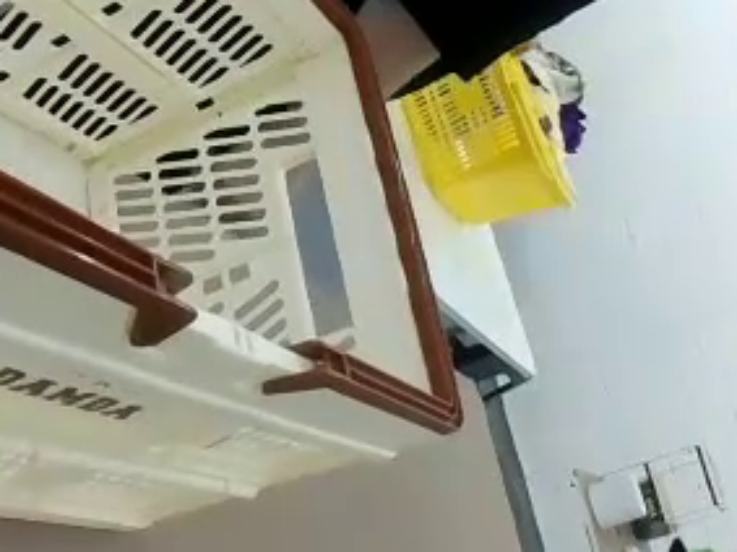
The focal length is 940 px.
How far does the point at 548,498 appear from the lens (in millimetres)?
3766

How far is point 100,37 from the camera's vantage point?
501 millimetres

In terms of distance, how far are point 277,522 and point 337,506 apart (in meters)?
0.11

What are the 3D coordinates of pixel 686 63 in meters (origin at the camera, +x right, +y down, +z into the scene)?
(1.367, -0.939, 3.858)

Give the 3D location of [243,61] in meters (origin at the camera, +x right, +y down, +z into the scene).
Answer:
(-0.074, -0.128, 0.546)

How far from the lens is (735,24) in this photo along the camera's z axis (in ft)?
12.49

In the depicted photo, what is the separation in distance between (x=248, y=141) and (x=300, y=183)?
0.05m

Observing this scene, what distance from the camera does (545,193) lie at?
47.46 inches

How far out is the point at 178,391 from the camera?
0.32 meters

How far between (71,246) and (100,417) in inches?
4.94

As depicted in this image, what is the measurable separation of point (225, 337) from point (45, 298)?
0.07 m

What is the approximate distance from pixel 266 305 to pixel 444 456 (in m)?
0.62

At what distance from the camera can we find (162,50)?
523 millimetres

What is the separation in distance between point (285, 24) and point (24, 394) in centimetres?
29.7

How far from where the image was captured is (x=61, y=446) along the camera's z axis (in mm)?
348

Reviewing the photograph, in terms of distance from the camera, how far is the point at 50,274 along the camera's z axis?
0.23 meters

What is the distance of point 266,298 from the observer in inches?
20.42

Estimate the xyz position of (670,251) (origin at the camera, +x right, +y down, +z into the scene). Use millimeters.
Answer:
(1244, -117, 3745)
